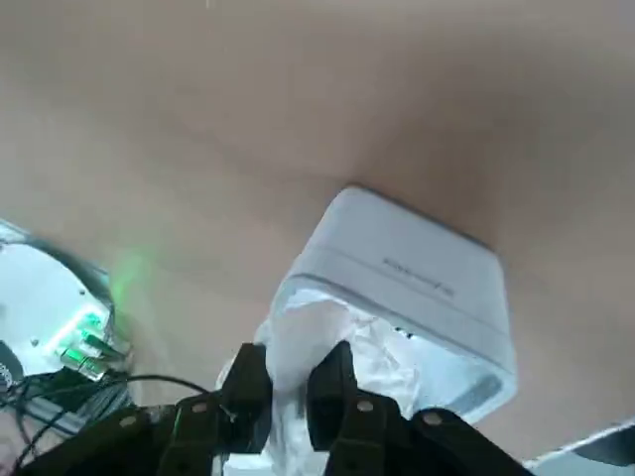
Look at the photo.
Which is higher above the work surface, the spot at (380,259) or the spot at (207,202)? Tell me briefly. It's the spot at (380,259).
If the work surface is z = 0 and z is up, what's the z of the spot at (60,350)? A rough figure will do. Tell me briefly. Its height is 0.07 m.
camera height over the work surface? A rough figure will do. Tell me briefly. It's 0.27 m up.
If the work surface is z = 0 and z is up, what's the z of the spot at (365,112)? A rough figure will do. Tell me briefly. It's 0.00 m up.
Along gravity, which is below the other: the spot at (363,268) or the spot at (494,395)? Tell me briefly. The spot at (363,268) is lower.
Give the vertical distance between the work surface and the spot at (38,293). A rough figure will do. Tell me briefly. Its height is 0.04 m.
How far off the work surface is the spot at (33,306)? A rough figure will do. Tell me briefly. It's 0.06 m up.
